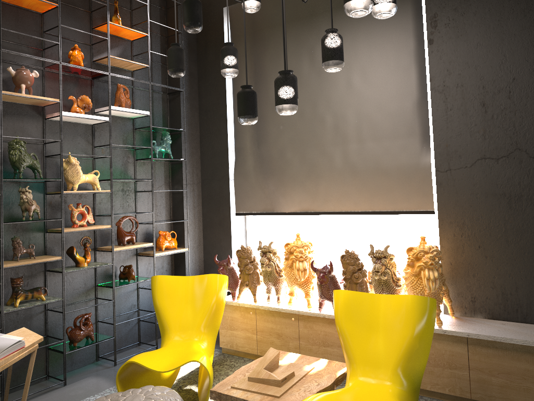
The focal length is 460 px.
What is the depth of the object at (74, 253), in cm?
418.2
